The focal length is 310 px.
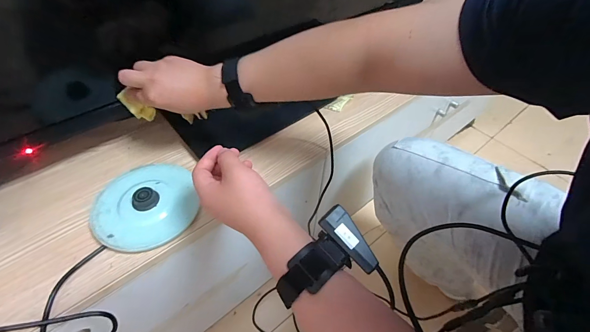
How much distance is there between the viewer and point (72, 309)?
0.371 metres

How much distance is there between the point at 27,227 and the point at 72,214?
0.059m

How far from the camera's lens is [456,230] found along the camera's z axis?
516 mm

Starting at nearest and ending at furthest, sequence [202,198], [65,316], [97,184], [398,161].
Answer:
1. [202,198]
2. [65,316]
3. [97,184]
4. [398,161]

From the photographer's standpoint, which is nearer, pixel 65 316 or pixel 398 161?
pixel 65 316

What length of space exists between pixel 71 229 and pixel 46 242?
1.28 inches

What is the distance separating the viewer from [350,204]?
3.385 ft

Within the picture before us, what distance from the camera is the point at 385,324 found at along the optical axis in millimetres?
243

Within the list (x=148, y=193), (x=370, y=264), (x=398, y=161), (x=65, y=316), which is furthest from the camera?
(x=398, y=161)

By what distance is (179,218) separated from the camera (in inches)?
17.63

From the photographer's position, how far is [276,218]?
30.5cm

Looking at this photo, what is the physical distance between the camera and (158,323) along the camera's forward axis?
55.1cm

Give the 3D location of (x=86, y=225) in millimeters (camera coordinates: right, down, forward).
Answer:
(-303, 86, 448)

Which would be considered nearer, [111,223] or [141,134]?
[111,223]

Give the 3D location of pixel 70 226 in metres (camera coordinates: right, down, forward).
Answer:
(-0.326, 0.088, 0.449)

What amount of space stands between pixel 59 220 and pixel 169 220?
0.168 meters

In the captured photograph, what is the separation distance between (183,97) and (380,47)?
0.873 ft

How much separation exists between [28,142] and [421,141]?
24.73 inches

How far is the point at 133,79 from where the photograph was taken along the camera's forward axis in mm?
419

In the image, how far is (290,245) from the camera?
0.290m

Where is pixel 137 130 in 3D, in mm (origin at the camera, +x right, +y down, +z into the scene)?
(-297, -67, 581)

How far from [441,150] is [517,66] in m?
0.311

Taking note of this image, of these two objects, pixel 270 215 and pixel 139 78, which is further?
pixel 139 78
